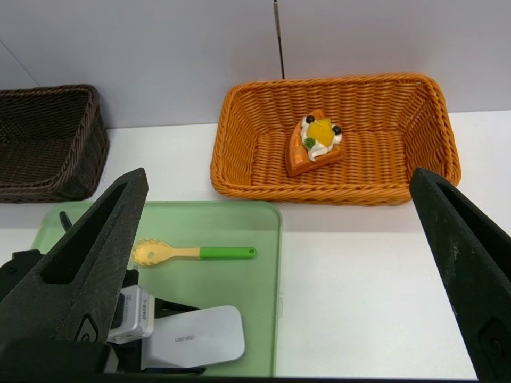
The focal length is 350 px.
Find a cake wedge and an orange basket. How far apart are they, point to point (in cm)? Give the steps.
Cake wedge: pixel (315, 143), depth ≈ 46.8 cm
Orange basket: pixel (437, 96), depth ≈ 44.9 cm
Gap in the image plane ≈ 16.7 cm
Depth gap = 46.8 − 44.9 = 1.9 cm
Distance = √(gap in the image plane² + depth gap²) = √(16.7² + 1.9²) = 16.8 cm
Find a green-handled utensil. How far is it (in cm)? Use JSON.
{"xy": [194, 252], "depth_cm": 46.9}
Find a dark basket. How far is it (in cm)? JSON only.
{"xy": [80, 101], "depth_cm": 56.7}
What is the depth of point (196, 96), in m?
0.558
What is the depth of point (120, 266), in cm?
9.6
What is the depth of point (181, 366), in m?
0.380
